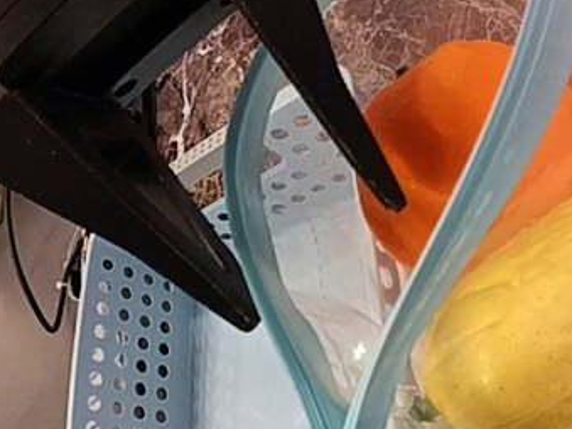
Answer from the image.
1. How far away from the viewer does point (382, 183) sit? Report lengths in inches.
5.1 in.
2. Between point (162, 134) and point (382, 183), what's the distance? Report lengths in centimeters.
42.7 cm.
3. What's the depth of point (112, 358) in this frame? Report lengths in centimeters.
33.1 cm.
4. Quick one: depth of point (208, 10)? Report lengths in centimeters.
15.3 cm.
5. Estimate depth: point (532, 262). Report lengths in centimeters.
11.2 cm.
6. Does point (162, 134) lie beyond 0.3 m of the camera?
Yes.
